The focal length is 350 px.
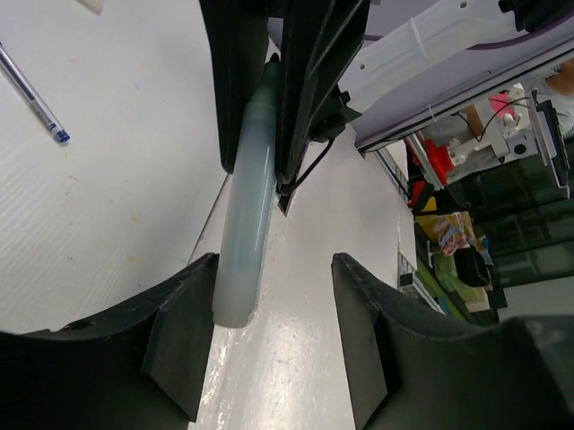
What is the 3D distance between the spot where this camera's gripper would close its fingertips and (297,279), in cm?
35.9

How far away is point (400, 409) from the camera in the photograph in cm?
6.9

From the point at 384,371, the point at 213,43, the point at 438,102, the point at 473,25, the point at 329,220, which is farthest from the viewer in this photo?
the point at 438,102

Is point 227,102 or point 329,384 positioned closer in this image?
point 227,102

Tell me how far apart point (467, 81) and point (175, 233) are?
2.212ft

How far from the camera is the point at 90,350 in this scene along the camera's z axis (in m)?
0.055

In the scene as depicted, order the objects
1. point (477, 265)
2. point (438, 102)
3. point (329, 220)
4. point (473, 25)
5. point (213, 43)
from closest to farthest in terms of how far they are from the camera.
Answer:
point (213, 43) → point (473, 25) → point (329, 220) → point (438, 102) → point (477, 265)

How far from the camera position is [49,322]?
0.247 meters

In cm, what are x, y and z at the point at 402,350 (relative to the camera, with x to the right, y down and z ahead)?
(2.0, 2.3, 6.1)

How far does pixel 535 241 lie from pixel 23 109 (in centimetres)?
580.3

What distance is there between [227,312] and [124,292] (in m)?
0.215

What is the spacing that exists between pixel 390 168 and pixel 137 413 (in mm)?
1023

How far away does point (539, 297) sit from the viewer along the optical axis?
15.769 feet

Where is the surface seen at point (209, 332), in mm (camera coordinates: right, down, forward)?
(-30, 43, 133)

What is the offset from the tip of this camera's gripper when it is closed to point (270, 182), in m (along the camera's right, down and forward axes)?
(-0.001, -0.030, -0.023)

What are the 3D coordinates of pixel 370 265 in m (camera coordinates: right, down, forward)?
(0.166, 0.093, 0.715)

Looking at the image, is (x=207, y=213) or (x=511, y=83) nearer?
(x=207, y=213)

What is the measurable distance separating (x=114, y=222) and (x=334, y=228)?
408 millimetres

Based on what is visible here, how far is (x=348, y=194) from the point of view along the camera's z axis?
0.736m

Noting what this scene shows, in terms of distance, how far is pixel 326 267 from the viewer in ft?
1.890

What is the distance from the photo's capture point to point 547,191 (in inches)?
178.08

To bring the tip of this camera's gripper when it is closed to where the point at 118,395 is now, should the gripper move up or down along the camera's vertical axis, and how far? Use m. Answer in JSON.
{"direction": "down", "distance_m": 0.017}

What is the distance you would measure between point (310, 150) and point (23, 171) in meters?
0.471

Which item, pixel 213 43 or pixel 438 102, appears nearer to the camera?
pixel 213 43

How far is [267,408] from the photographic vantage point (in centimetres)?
38.2

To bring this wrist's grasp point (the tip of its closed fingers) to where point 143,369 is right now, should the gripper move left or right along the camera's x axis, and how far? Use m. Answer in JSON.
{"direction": "left", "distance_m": 0.025}

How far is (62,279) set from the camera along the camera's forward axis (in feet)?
0.861
